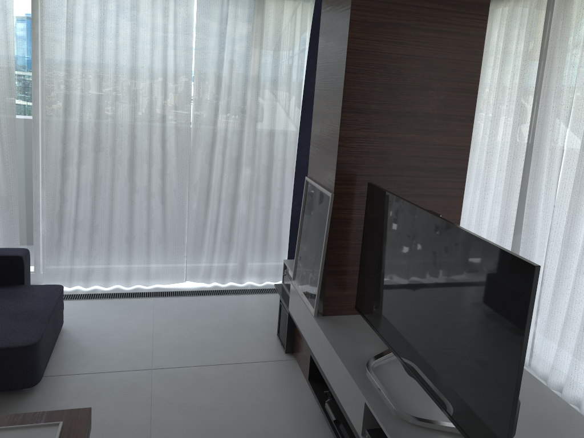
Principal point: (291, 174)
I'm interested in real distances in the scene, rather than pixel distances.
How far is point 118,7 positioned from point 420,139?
98.2 inches

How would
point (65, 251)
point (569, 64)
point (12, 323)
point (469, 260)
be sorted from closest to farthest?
point (469, 260) < point (12, 323) < point (569, 64) < point (65, 251)

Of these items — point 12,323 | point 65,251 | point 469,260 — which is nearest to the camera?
point 469,260

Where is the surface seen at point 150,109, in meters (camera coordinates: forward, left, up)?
(3.98, 1.11, 0.51)

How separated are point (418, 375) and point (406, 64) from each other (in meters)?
1.53

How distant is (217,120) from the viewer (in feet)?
13.4

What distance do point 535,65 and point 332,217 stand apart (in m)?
1.86

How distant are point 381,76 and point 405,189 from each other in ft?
2.09

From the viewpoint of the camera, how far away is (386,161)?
2733 mm

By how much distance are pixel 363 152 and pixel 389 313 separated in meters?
0.84

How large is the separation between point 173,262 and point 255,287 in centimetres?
74

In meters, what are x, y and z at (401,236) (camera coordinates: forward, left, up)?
(2.26, -0.49, -0.28)

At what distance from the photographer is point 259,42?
13.5 feet

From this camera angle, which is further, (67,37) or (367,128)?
(67,37)

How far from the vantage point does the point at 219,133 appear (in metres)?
4.20

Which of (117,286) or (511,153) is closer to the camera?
(511,153)

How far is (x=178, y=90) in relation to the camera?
4.01 metres

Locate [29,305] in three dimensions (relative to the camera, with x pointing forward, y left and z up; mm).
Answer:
(3085, 1608, -808)

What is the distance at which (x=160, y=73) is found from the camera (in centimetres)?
397

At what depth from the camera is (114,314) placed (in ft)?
12.2

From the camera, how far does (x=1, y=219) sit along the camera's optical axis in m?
3.93

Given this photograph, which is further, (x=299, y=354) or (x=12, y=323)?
(x=299, y=354)

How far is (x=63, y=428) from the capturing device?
2.01 m
